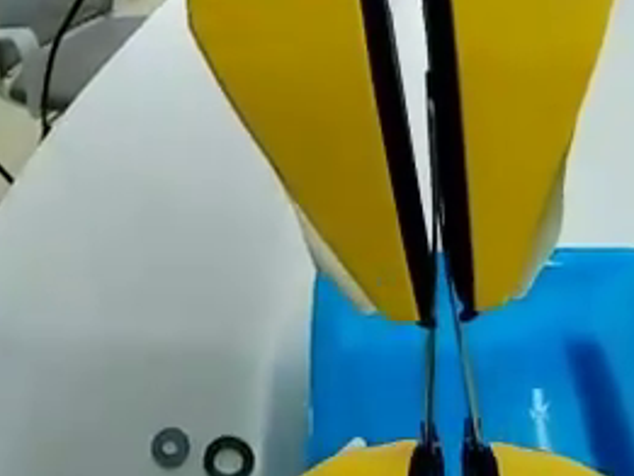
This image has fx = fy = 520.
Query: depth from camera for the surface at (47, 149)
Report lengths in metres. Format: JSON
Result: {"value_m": 0.339}
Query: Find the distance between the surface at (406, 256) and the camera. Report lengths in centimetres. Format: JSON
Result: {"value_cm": 6.2}
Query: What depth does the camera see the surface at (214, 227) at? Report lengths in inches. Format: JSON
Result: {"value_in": 10.5}
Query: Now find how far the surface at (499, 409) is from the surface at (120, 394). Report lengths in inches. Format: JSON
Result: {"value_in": 6.0}
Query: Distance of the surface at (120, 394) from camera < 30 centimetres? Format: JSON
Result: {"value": true}
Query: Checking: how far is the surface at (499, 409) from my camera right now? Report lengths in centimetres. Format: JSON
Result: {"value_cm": 17.6}
